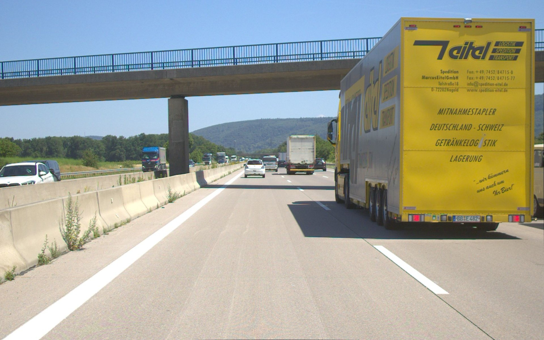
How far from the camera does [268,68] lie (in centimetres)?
4972

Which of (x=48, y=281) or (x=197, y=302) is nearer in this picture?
(x=197, y=302)

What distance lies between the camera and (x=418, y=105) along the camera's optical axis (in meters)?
17.0

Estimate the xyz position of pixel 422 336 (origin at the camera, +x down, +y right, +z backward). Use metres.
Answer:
(1.45, 1.31, -8.32)

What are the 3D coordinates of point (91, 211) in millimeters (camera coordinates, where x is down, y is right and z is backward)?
(841, -3356, -18204)

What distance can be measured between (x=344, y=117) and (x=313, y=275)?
2069 centimetres

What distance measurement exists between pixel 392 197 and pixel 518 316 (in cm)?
1155

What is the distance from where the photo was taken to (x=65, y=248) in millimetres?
14729

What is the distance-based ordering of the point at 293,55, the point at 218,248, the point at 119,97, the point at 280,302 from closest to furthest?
1. the point at 280,302
2. the point at 218,248
3. the point at 293,55
4. the point at 119,97

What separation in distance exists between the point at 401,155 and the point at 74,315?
10730 mm

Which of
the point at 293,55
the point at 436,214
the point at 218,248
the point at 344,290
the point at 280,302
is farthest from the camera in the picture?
the point at 293,55

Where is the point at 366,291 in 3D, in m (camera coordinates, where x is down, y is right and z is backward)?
(1.42, 1.11, -11.14)

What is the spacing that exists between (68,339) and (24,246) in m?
5.30

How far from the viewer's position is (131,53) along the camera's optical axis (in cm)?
5260

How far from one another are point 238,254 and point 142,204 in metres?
10.1

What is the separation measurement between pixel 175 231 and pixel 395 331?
1155cm

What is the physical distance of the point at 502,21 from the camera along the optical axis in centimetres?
1698

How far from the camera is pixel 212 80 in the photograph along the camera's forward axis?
52403 millimetres

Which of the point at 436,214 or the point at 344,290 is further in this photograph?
the point at 436,214

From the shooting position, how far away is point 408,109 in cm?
1782

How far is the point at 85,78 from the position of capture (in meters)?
53.5

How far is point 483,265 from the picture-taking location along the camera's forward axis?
13.9 meters

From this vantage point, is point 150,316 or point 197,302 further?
point 197,302
